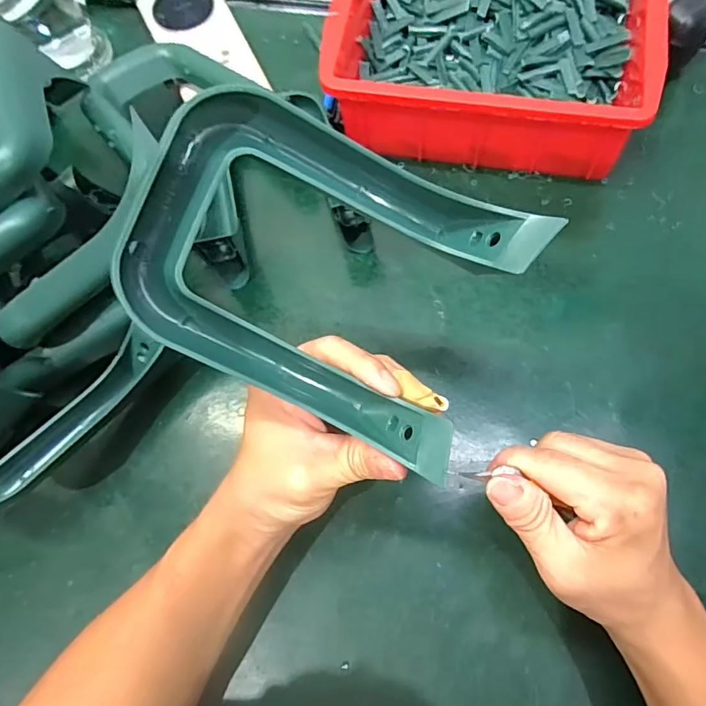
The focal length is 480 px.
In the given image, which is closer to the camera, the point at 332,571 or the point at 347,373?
the point at 347,373

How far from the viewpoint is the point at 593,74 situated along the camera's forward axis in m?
0.395

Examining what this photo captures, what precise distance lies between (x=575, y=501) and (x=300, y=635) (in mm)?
204

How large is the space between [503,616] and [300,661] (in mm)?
134

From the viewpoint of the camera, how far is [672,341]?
0.336 metres

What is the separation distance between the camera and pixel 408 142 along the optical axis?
0.416 metres

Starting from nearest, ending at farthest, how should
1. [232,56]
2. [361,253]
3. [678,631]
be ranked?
[678,631]
[361,253]
[232,56]

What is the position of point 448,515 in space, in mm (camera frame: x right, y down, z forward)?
(67, 113, 312)

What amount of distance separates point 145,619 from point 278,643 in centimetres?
9.0

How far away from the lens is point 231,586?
264 mm

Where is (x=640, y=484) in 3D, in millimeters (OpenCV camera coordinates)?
(129, 60, 194)

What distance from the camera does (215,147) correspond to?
0.735ft

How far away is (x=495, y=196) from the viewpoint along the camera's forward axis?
1.332 ft

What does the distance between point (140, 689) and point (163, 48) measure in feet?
1.555

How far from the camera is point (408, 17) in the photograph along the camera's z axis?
44.6 centimetres

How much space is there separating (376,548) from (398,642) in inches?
2.34

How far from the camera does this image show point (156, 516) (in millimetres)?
347

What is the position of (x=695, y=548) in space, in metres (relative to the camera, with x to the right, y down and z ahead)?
(0.230, 0.132, 0.280)

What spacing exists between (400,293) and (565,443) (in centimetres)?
19.2

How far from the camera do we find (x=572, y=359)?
0.342m

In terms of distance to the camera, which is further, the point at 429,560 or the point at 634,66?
the point at 634,66

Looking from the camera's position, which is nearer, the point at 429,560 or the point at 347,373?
the point at 347,373

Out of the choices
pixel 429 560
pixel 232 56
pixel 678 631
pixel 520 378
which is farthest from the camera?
pixel 232 56
